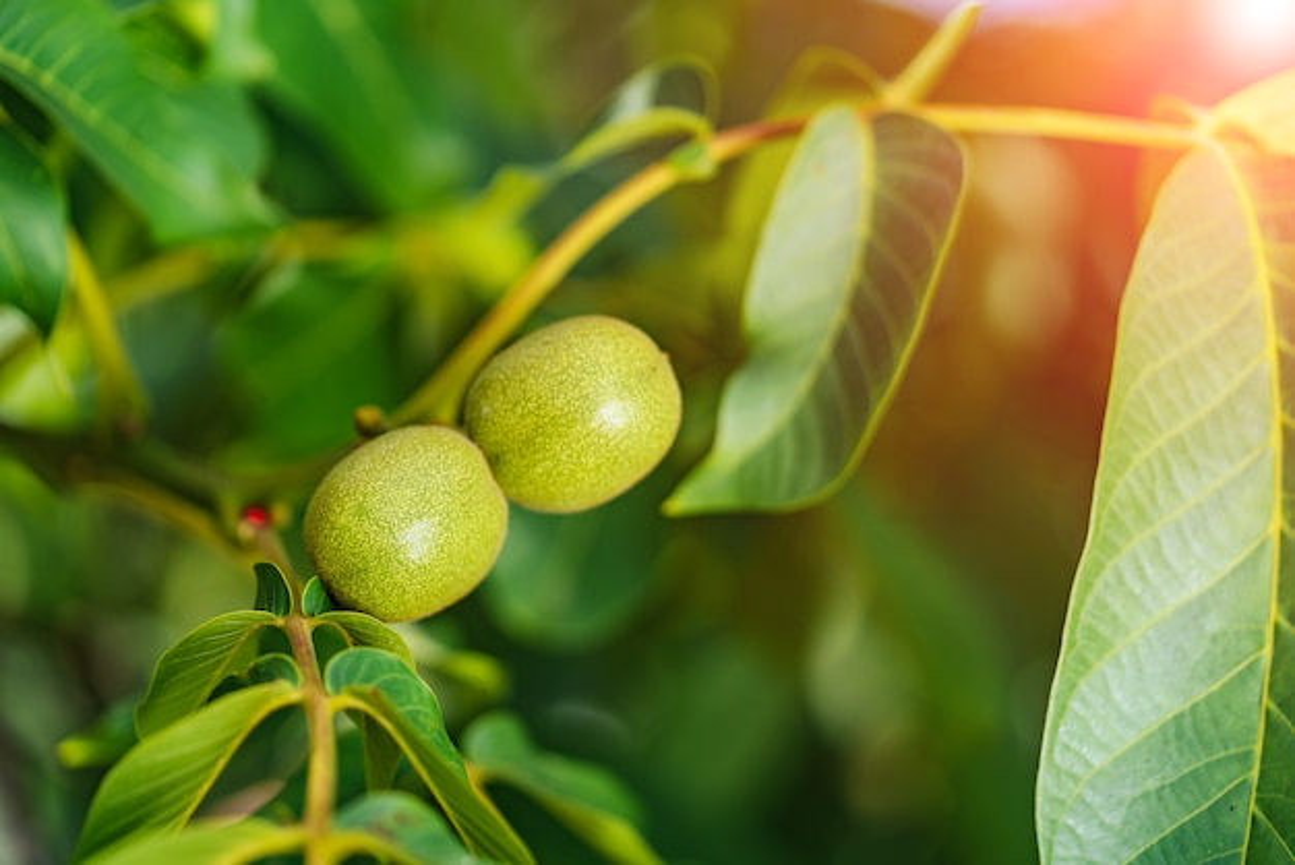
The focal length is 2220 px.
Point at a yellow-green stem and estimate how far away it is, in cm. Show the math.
Location: (557, 270)
Opposite edges: (392, 419), (801, 121)
Size in pixels = √((801 − 392)² + (419 − 121)²) = 506 px
True size ≈ 11.3 cm
Depth = focal length × true size / size in pixels = 2220 × 11.3 / 506 = 49.6 cm
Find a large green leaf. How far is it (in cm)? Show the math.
Location: (832, 311)
Opposite edges: (749, 505), (907, 116)
Size in pixels = √((907 − 749)² + (505 − 116)²) = 420 px
True size ≈ 9.0 cm
Depth = focal length × true size / size in pixels = 2220 × 9.0 / 420 = 47.6 cm
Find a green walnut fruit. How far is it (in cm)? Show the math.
Location: (574, 412)
Opposite edges: (485, 452), (671, 369)
Size in pixels = √((671 − 485)² + (452 − 369)²) = 204 px
True size ≈ 4.0 cm
Depth = focal length × true size / size in pixels = 2220 × 4.0 / 204 = 43.5 cm
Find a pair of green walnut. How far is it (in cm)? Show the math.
Location: (505, 452)
Opposite edges: (319, 576), (663, 356)
Size in pixels = √((663 − 319)² + (576 − 356)²) = 408 px
True size ≈ 7.9 cm
Depth = focal length × true size / size in pixels = 2220 × 7.9 / 408 = 43.0 cm
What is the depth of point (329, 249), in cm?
63.8
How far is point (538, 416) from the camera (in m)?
0.431
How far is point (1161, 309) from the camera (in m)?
0.431
